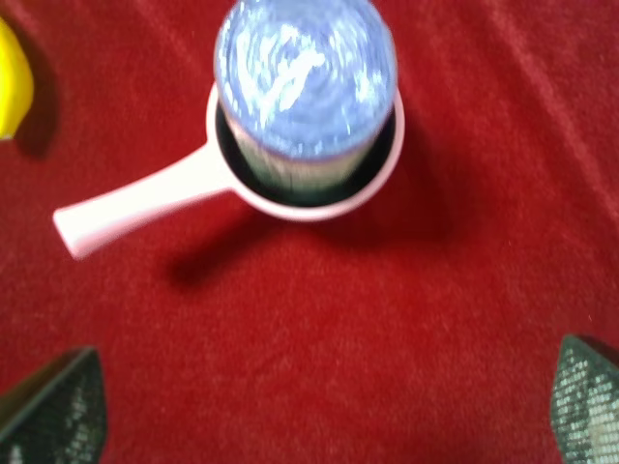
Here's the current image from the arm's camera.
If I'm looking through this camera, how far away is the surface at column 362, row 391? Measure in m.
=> Around 0.304 metres
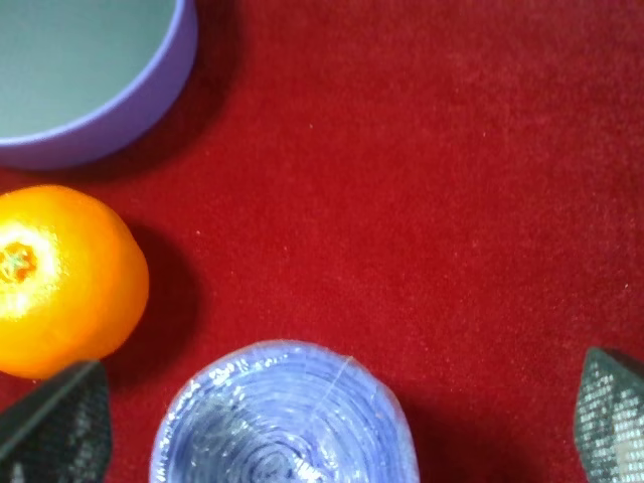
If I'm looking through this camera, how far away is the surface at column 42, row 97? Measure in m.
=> Around 0.290 metres
